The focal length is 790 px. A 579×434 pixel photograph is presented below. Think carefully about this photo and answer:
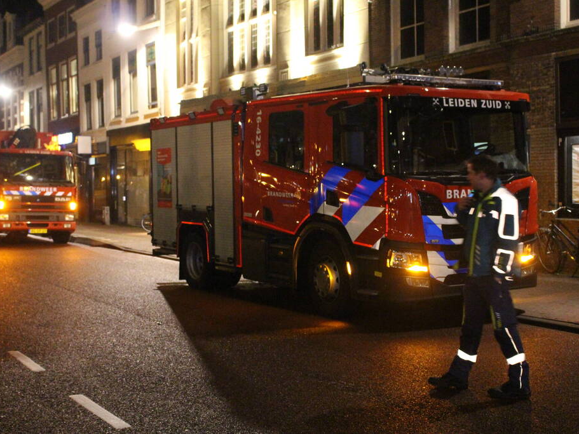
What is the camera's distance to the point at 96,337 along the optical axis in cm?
869

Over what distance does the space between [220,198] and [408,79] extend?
12.6 feet

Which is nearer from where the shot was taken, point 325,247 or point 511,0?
point 325,247

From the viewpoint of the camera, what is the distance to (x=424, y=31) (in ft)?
57.6

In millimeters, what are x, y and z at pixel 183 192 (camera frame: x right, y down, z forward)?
(-1760, -400, 13036)

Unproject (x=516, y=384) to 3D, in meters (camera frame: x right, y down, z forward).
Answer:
(1.74, 1.29, 6.08)

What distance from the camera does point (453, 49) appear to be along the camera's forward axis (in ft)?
55.4

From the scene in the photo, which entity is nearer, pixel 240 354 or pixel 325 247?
pixel 240 354

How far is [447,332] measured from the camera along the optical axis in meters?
9.04

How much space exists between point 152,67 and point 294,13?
949 cm

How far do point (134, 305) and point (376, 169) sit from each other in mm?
4151

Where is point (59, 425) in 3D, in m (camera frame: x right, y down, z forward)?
(-1.63, 1.48, 5.55)

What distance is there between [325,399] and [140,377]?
1.77 metres

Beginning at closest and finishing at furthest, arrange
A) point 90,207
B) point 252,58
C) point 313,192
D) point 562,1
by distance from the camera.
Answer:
point 313,192, point 562,1, point 252,58, point 90,207

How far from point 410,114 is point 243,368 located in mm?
3598

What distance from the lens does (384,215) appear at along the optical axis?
892 centimetres

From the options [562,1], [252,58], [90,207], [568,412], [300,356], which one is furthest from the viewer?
[90,207]

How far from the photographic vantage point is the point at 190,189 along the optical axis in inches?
504

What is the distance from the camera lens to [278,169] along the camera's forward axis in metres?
10.6

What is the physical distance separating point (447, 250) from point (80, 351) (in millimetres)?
4130

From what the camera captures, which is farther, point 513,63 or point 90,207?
point 90,207

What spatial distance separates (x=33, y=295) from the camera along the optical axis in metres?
11.9

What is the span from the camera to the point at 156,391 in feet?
21.3
